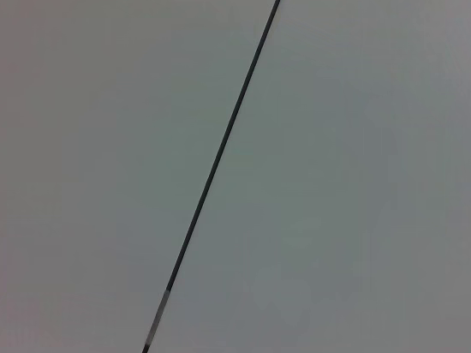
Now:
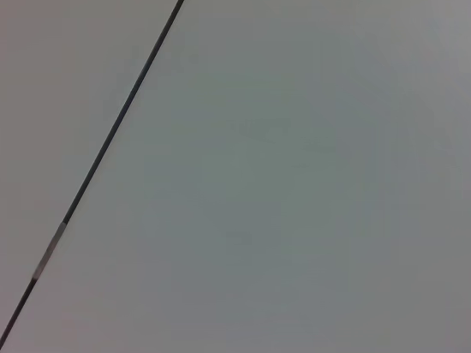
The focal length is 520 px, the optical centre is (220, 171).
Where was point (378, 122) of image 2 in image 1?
[452, 160]
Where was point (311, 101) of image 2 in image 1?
[382, 149]
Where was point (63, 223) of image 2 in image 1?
[167, 290]
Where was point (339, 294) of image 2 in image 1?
[438, 334]
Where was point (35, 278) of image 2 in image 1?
[148, 344]
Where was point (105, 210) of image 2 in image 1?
[203, 273]
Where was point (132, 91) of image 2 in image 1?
[214, 162]
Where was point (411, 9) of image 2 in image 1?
[468, 49]
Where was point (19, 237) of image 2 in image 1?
[130, 307]
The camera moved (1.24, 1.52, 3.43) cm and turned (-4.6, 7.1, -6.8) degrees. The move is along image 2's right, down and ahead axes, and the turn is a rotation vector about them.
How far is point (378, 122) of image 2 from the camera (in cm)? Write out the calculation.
Same point in image 1: (452, 160)
Lens distortion: small
With the camera's turn undone = (452, 160) rotated by (4.6, -7.1, 6.8) degrees = (381, 142)
Shift in y = 142 - 122 = 20 px
Pixels from centre = 142 - 171 = -29 px
Depth = (focal length * move down - pixels from centre * move ahead) / shift = (520 * 1.52 - (-29) * 3.43) / 20 = (790.4 - (-99.47)) / 20 = 889.87 / 20 = 44.5 cm
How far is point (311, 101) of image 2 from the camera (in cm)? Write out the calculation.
Same point in image 1: (382, 149)
Lens distortion: small
With the camera's turn undone = (382, 149) rotated by (4.6, -7.1, 6.8) degrees = (318, 123)
Shift in y = 123 - 101 = 22 px
Pixels from centre = 123 - 171 = -48 px
Depth = (focal length * move down - pixels from centre * move ahead) / shift = (520 * 1.52 - (-48) * 3.43) / 22 = (790.4 - (-164.64)) / 22 = 955.04 / 22 = 43.4 cm
